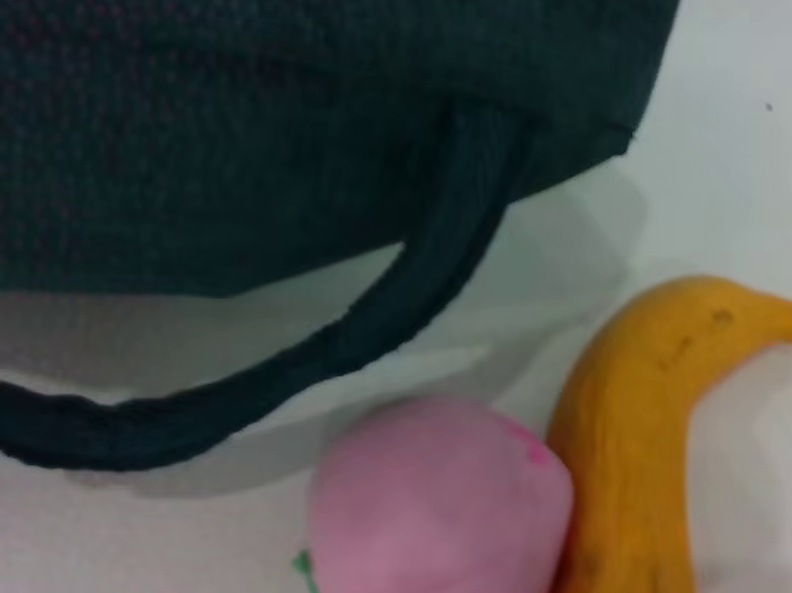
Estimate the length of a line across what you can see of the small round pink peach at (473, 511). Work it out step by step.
True span ≈ 6.6 cm
Opposite edges: (308, 511), (571, 511)
Span in the image = 571 − 308 = 263 px
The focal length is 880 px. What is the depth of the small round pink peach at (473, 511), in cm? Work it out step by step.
Distance = focal length × true span ÷ span in the image = 880 × 6.6 ÷ 263 = 22.1 cm
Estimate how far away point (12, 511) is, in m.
0.22
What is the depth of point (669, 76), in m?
0.36
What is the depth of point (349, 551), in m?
0.21
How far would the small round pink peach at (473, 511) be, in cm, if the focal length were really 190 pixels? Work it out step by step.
Distance = focal length × true span ÷ span in the image = 190 × 6.6 ÷ 263 = 4.8 cm
